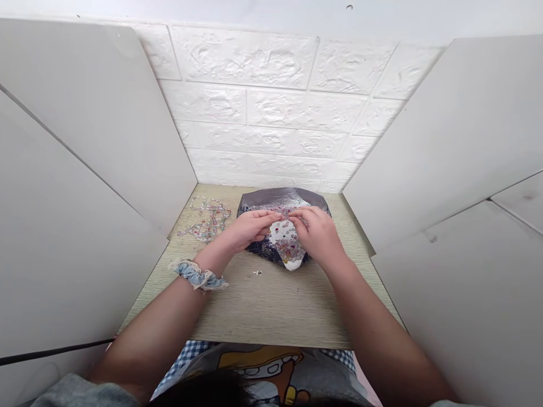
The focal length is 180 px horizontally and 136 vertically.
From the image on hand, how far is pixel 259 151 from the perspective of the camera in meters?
0.39

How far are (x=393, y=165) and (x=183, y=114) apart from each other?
395mm

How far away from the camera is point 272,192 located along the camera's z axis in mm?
422

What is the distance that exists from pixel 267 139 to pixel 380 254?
365 mm

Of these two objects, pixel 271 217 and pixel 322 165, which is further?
pixel 322 165

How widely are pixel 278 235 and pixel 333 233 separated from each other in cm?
13.6

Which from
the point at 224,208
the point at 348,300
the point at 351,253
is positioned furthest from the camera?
the point at 224,208

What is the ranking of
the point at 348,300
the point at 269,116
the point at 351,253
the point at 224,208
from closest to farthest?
1. the point at 348,300
2. the point at 269,116
3. the point at 351,253
4. the point at 224,208

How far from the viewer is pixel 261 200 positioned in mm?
428

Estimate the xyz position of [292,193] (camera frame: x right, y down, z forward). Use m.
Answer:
(0.049, -0.031, 0.432)

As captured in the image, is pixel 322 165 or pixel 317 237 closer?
pixel 317 237

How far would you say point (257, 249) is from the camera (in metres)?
0.33

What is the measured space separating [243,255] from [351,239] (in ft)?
0.76

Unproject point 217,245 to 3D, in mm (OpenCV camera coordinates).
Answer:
(-74, 76, 245)

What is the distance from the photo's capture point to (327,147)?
1.252 feet

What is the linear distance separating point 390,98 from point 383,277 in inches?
15.54

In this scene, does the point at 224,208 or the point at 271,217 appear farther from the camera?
the point at 224,208

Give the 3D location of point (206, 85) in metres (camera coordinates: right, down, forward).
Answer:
(-0.103, -0.248, 0.284)

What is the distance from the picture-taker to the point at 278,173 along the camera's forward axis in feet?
1.47

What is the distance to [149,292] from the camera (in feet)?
0.89

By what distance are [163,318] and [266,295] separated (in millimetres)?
147

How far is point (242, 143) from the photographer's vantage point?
0.38 m

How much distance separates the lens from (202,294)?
0.23 m
